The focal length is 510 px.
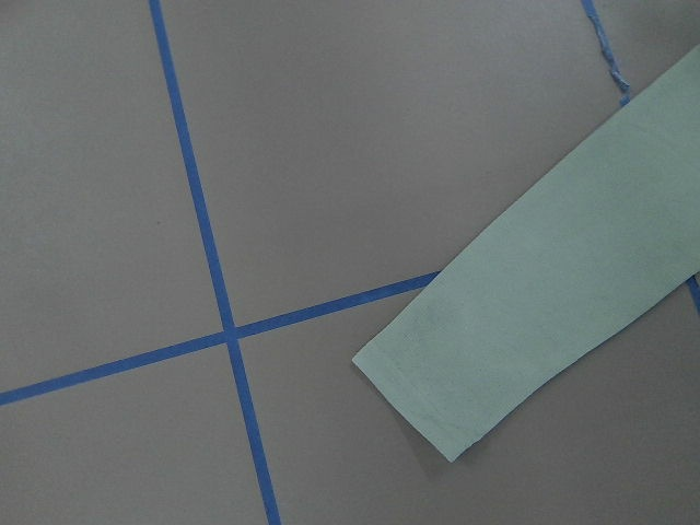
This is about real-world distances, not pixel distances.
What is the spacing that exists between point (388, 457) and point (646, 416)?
0.724ft

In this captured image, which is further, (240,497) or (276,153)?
(276,153)

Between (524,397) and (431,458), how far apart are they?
93mm

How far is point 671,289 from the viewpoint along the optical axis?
44.1 cm

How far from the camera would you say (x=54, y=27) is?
475mm

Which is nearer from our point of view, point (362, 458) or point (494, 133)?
point (362, 458)

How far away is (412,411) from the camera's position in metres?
0.421

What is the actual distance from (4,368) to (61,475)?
0.334ft

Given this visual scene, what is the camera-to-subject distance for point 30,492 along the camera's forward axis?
0.410m

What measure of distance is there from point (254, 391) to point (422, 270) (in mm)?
176

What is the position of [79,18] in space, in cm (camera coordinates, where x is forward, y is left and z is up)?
(47.7, 25.5, 23.3)

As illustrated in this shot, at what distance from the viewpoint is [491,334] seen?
0.435 metres

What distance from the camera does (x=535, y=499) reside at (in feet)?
1.364

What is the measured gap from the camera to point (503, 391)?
1.399ft

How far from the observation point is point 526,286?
1.449 ft

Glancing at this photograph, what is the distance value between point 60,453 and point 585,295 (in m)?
0.460

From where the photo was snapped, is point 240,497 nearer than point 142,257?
Yes

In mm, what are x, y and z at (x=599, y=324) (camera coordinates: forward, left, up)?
(437, -214, -51)

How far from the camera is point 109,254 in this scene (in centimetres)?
44.2

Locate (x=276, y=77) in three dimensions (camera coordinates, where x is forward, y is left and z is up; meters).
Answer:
(0.470, 0.069, 0.174)

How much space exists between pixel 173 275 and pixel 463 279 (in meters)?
0.251

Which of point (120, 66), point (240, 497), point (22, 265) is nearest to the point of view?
point (240, 497)

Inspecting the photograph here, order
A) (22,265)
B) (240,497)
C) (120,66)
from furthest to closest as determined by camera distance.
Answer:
(120,66) → (22,265) → (240,497)
